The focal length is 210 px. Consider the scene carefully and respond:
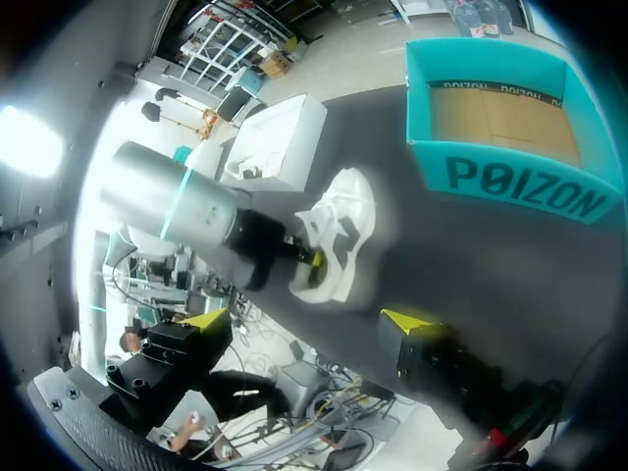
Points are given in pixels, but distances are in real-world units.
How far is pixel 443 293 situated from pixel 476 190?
0.186m

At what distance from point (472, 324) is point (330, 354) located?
1.003ft

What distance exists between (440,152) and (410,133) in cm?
4.7

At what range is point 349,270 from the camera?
38.7cm

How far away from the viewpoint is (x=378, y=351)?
34.5 centimetres

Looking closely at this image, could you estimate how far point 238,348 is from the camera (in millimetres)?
1865

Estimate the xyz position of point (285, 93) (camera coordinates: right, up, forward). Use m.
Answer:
(-0.299, 1.904, 2.275)

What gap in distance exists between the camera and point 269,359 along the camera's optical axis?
1552 mm

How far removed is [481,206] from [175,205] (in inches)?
18.04

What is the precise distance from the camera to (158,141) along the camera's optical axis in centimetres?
306.3

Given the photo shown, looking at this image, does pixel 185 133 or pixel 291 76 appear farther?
pixel 185 133

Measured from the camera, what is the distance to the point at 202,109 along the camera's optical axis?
352.3 centimetres

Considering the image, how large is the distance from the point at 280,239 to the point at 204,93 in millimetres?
4936

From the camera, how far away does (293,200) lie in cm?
58.0

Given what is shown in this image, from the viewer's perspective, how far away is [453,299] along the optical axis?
0.278 metres

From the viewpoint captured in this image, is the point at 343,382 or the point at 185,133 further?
the point at 185,133

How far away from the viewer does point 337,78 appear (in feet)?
5.593

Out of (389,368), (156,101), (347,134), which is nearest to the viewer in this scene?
(389,368)

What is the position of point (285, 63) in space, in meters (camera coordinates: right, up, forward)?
(-0.344, 2.661, 2.343)

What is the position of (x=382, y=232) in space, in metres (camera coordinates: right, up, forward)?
(0.149, 0.009, 0.394)

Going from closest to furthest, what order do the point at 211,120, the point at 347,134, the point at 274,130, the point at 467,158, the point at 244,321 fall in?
the point at 467,158, the point at 347,134, the point at 274,130, the point at 244,321, the point at 211,120

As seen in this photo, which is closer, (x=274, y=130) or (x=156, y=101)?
(x=274, y=130)

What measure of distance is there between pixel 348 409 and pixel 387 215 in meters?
1.155
